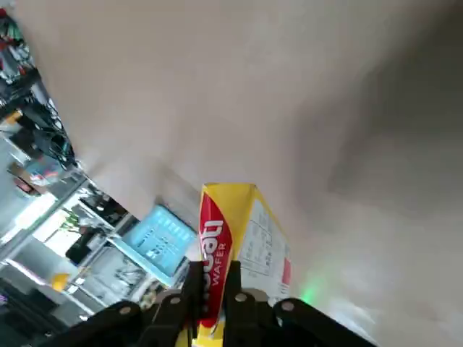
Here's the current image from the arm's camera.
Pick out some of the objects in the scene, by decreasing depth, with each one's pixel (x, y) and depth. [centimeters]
1. light blue plastic basket: [159, 243]; 84.4 cm
2. yellow object: [236, 222]; 15.5 cm

